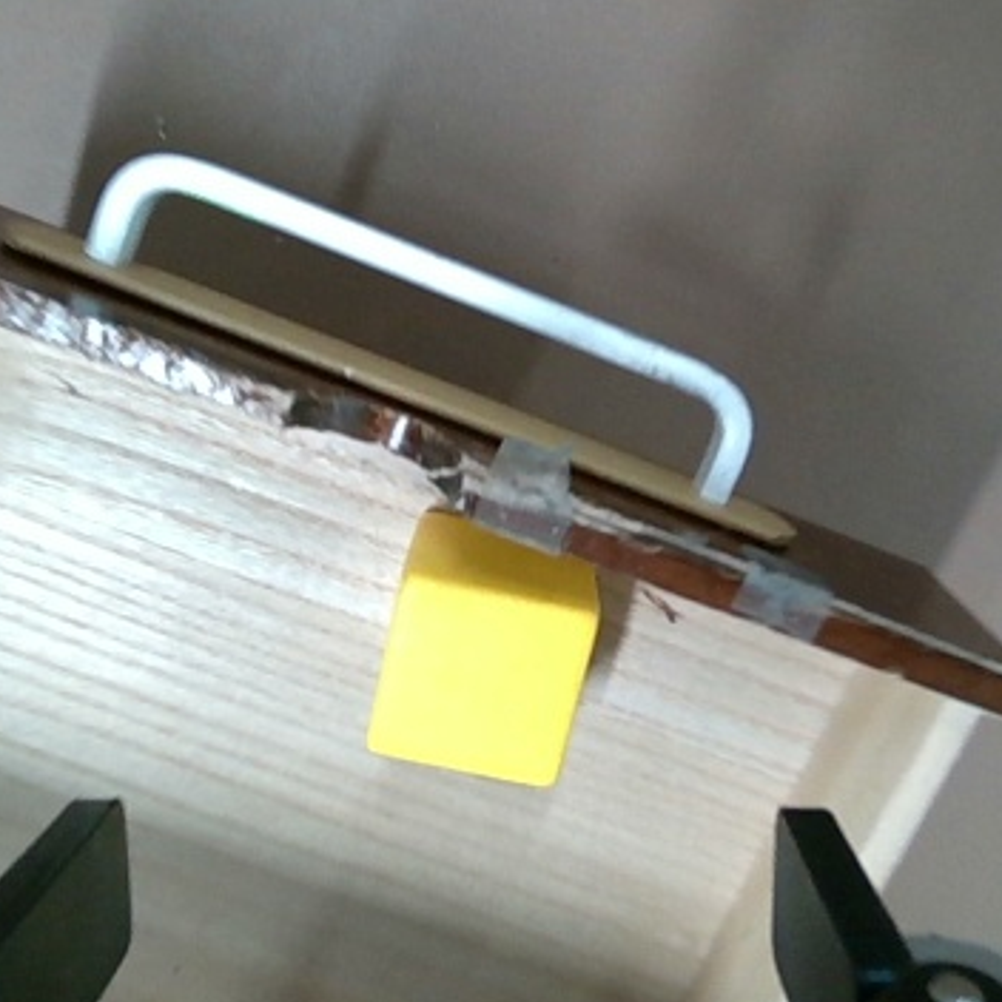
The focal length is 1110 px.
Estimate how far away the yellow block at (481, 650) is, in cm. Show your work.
Actual size ≈ 4.8 cm
Opposite edges: (389, 627), (583, 676)
Apparent size = √((583 − 389)² + (676 − 627)²) = 200 px
Distance from the camera = focal length × actual size / apparent size = 1110 × 4.8 / 200 = 26.6 cm
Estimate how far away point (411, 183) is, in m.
0.395
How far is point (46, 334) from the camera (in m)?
0.229
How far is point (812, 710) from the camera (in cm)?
32.3
